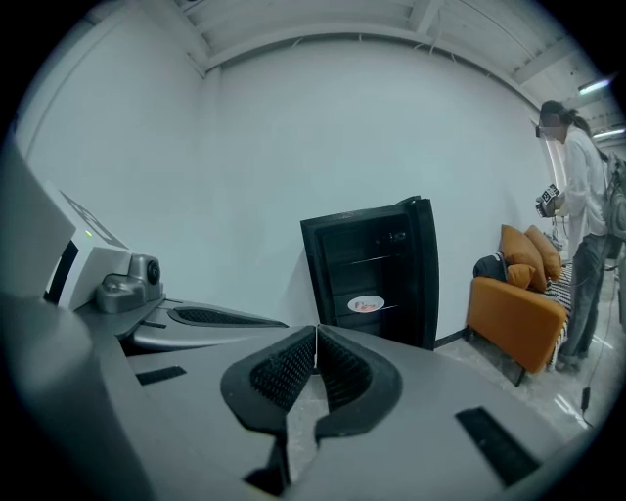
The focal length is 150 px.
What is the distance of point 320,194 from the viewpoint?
0.778 m

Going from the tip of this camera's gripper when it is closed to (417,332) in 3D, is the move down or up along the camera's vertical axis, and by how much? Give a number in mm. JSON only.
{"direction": "down", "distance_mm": 271}

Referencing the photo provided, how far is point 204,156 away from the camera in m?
0.777

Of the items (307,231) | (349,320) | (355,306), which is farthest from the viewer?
(349,320)

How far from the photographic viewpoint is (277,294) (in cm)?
85.5

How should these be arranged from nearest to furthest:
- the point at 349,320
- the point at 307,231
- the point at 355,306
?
the point at 307,231 → the point at 355,306 → the point at 349,320

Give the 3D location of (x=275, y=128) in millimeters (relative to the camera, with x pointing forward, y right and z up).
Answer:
(750, -243, 755)

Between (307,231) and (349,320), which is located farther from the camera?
(349,320)

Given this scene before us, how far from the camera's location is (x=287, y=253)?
82.4cm

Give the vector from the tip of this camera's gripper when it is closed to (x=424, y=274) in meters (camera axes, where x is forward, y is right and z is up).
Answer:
(0.317, 0.376, -0.028)

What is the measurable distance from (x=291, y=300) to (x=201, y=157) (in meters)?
1.155

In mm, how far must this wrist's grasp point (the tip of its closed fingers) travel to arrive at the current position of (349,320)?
812

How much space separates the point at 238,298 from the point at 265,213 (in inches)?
22.23

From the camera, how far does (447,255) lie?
0.764 metres

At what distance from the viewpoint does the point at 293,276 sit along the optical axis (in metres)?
0.838

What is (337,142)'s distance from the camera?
29.20 inches

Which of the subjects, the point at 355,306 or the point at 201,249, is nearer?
the point at 355,306

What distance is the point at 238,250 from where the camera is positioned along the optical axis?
0.828 metres

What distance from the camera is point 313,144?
0.750 meters

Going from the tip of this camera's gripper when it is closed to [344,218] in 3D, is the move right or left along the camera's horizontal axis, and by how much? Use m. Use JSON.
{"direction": "right", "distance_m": 0.105}

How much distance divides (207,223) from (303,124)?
2.815 ft

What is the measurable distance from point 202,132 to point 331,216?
1.202 meters

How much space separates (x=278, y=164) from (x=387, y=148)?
65.7 cm

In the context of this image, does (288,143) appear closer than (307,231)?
No

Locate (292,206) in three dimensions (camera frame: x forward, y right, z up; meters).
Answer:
(0.793, -0.119, 0.239)

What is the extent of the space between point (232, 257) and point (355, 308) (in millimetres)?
746

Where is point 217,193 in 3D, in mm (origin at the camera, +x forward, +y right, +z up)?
(797, -607, 357)
